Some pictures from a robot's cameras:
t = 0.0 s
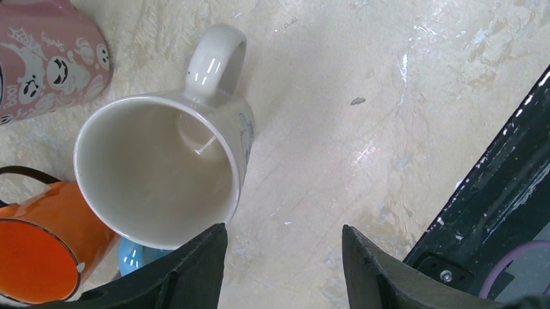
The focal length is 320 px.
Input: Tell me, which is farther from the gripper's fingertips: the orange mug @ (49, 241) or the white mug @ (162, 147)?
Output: The orange mug.
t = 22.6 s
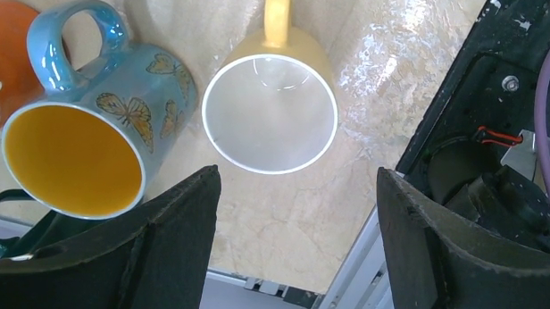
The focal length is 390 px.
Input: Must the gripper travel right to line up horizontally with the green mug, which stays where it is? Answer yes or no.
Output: No.
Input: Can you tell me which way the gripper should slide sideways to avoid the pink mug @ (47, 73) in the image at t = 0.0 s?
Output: Right.
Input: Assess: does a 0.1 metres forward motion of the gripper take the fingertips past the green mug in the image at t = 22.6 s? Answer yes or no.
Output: Yes.
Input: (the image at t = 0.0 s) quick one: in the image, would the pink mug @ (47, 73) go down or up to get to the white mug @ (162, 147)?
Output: Down.
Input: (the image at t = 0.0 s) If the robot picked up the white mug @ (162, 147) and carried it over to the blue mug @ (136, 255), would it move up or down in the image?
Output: Down.
